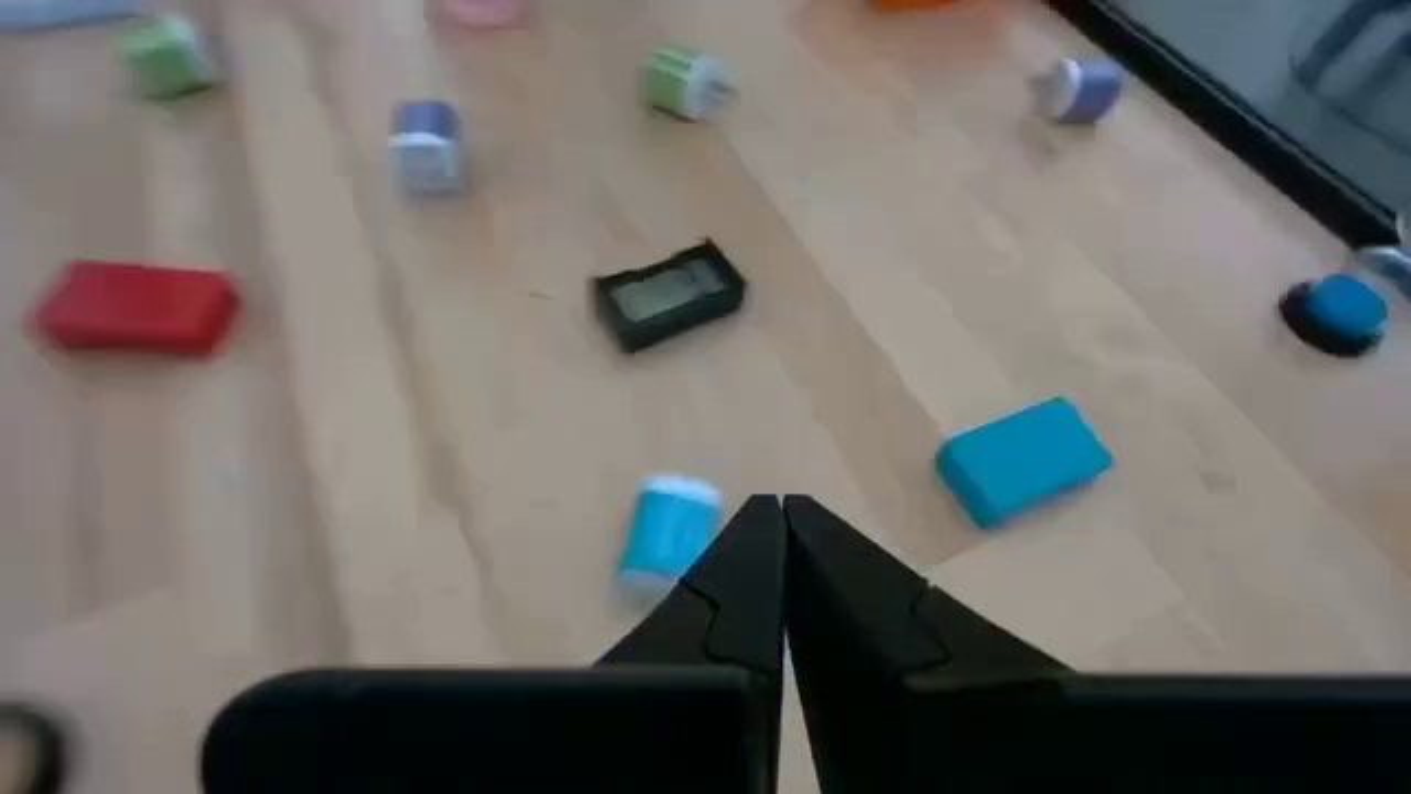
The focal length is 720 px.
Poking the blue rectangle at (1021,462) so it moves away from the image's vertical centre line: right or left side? left
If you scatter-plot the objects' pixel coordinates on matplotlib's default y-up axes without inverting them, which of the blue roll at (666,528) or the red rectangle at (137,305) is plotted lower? the red rectangle
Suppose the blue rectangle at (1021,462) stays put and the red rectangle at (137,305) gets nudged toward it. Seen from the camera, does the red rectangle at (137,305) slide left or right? right
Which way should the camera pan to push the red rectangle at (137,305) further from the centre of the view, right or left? right
